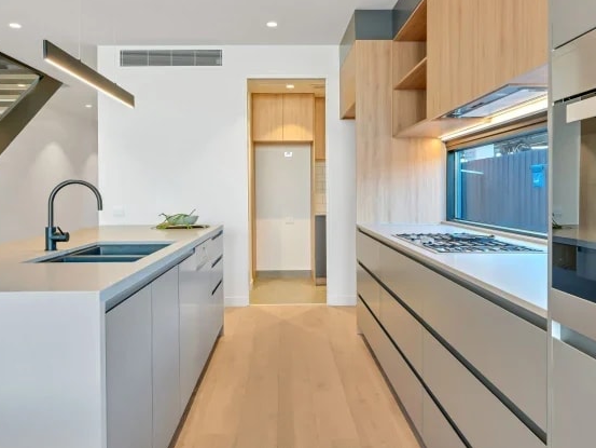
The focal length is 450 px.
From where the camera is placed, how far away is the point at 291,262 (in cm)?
658

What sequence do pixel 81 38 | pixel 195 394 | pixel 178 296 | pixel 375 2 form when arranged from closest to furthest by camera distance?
pixel 178 296
pixel 195 394
pixel 375 2
pixel 81 38

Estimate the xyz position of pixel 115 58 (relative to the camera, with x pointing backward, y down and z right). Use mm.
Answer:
(-4867, -1821, -2009)

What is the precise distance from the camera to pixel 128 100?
358 cm

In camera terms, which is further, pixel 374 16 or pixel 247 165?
pixel 247 165

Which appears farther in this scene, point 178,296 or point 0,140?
point 0,140

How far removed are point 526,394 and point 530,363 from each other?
90 mm

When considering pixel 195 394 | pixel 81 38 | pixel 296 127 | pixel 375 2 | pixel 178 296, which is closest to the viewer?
pixel 178 296

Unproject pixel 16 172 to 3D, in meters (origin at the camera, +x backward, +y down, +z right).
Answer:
(-6.16, -0.72, -3.92)

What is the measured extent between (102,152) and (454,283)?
4.33 meters

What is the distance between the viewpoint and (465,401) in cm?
157

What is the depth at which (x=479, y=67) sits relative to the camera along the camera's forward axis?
6.65 feet

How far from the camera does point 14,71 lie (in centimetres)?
568

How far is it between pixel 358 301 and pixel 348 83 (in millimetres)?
2055

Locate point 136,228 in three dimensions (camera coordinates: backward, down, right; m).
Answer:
(-3.82, 0.03, -1.39)

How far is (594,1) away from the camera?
35.5 inches

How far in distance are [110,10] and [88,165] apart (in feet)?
18.1

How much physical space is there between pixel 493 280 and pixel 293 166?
513 cm

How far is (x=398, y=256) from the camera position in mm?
2497

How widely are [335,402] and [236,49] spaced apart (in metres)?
3.82

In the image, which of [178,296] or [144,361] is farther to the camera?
[178,296]

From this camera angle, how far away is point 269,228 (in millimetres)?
6538

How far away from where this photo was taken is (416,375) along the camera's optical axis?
7.08 feet
